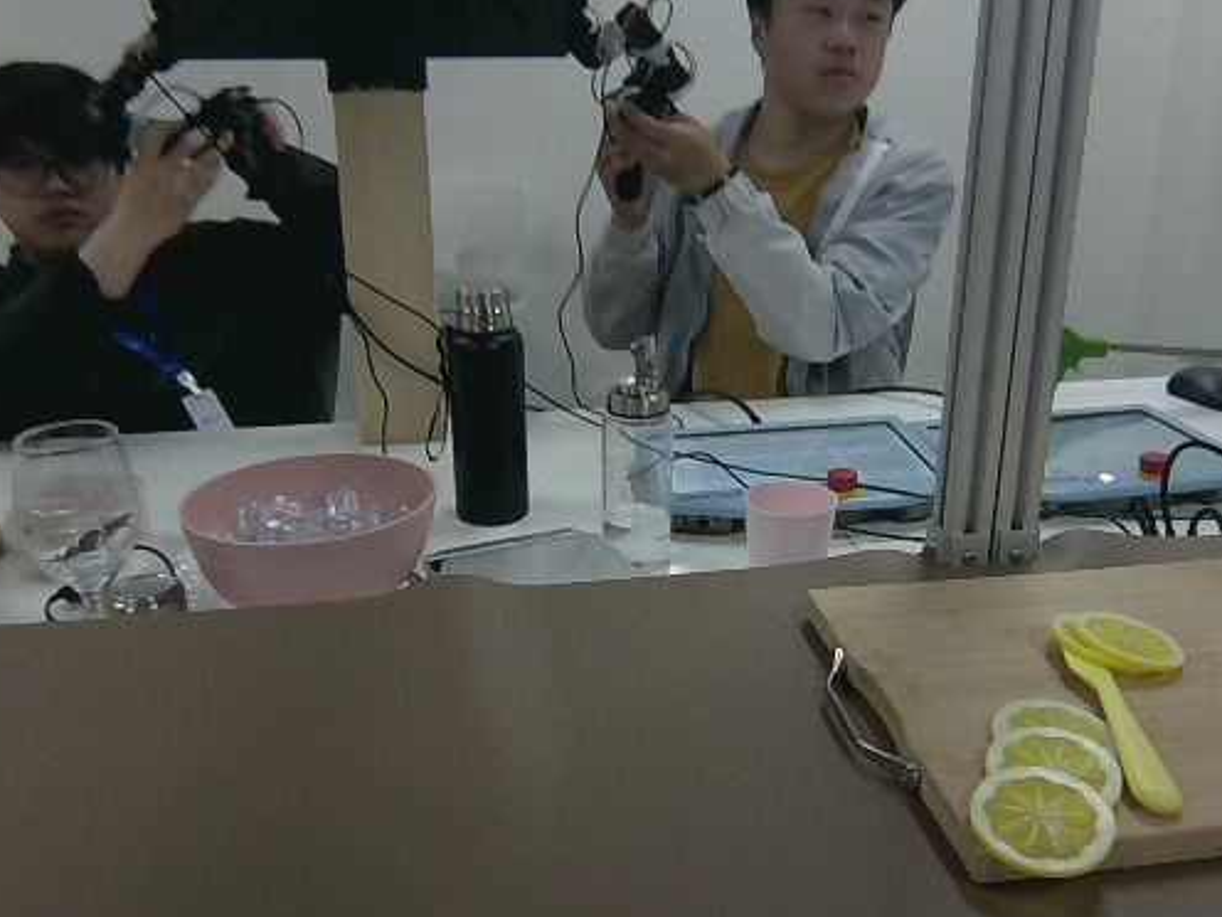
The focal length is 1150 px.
need width of the black bottle
Roughly is fine.
Answer:
Approx. 6 centimeters
Camera-to-pink cup range? Roughly is fine.
Answer:
Approx. 88 centimeters
What's the span of the black bottle along its longest direction? Roughly is fine.
Answer:
Approx. 20 centimeters
Pick the nearer of the lemon slice at (1038, 819) and the black bottle.
Answer:
The lemon slice
